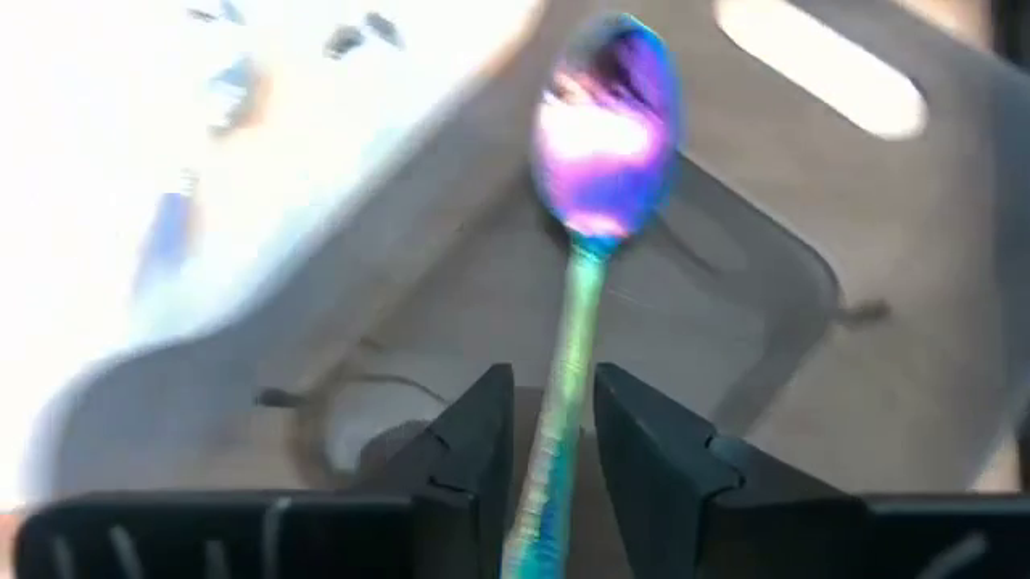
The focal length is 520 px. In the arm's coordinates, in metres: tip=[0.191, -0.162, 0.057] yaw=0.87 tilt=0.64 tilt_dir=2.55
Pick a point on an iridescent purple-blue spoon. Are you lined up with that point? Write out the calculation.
Iridescent purple-blue spoon: pixel (604, 119)
Spot straight below the gripper: (560, 401)
Offset right in the picture ≈ 0.016 m
Offset up in the picture ≈ 0.084 m
Picture right, in the arm's axes = (cos(yaw), sin(yaw)) = (cos(0.87), sin(0.87)) = (0.645, 0.764)
Picture up, in the arm's axes = (-sin(yaw), cos(yaw)) = (-0.764, 0.645)
Move = offset right · picture right + offset up · picture up = 0.016 · (0.645, 0.764) + 0.084 · (-0.764, 0.645) = (-0.054, 0.066) m
New position = tip + move = (0.191, -0.162) + (-0.054, 0.066) = (0.137, -0.096) m
Distance to move = √((-0.054)² + 0.066²) = 0.085 m
Lined up (within 0.02 m)? 0.085 ≥ 0.02, so no
